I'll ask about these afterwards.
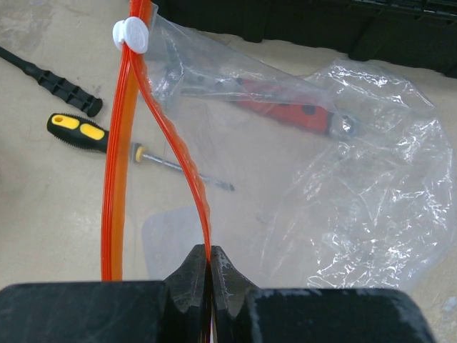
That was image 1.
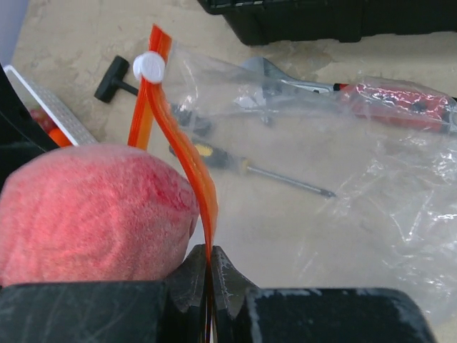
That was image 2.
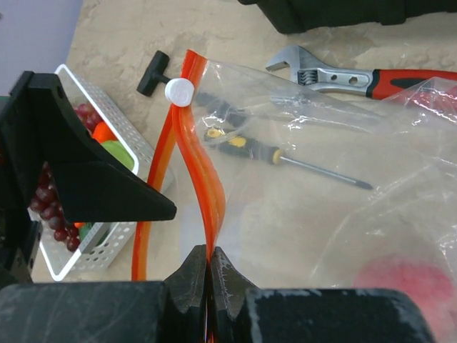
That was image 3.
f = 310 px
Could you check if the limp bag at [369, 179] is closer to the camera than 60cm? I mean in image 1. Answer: Yep
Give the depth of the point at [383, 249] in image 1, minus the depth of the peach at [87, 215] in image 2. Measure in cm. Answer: 22cm
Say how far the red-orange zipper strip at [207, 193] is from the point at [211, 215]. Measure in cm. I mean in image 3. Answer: About 1cm
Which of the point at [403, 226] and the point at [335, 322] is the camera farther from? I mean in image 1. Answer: The point at [403, 226]
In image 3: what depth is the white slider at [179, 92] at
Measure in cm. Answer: About 17cm
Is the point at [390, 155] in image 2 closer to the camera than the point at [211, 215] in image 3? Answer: Nope
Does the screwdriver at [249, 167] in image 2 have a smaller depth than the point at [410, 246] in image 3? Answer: Nope
